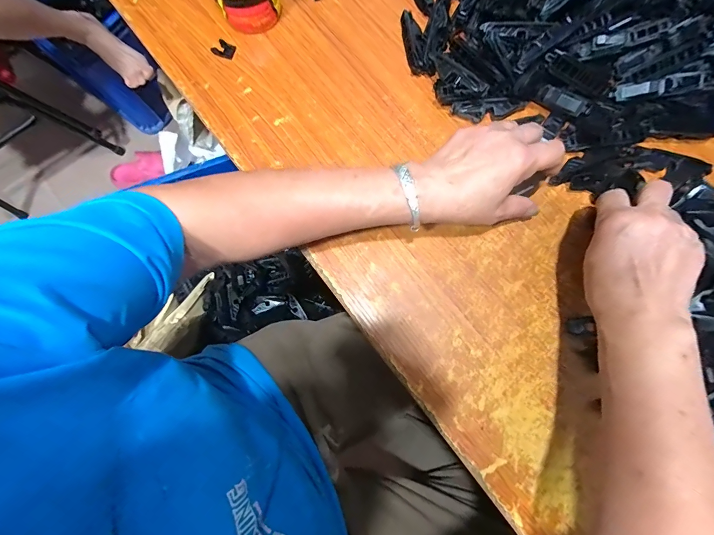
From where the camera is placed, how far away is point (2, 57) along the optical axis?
690 mm

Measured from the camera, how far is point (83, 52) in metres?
0.763

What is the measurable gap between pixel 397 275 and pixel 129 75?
843mm

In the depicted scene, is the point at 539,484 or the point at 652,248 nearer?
the point at 652,248

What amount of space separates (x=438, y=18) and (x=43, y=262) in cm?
42.5

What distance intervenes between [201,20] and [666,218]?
1.739 feet

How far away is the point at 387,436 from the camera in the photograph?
0.662 metres

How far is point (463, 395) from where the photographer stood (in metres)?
0.320

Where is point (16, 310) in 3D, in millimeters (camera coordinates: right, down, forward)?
(-156, 20, 153)

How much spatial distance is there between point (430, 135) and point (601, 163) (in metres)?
0.178

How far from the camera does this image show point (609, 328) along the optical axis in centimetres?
25.1

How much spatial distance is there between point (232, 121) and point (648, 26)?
44.5cm

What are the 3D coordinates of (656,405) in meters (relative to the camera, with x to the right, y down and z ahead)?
(0.194, 0.089, 0.217)

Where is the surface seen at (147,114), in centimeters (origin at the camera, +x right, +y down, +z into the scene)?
(-64.1, -46.7, 102.1)

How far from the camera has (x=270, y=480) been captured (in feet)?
0.941

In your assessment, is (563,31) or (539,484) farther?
(563,31)

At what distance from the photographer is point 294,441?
1.184 feet

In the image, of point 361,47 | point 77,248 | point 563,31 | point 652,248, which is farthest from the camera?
point 361,47

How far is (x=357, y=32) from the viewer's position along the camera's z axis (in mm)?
412

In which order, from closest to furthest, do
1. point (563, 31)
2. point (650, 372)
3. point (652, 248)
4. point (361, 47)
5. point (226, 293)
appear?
point (650, 372), point (652, 248), point (563, 31), point (361, 47), point (226, 293)

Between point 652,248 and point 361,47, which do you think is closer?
point 652,248

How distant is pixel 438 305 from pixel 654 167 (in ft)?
0.883

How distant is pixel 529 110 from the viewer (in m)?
0.380
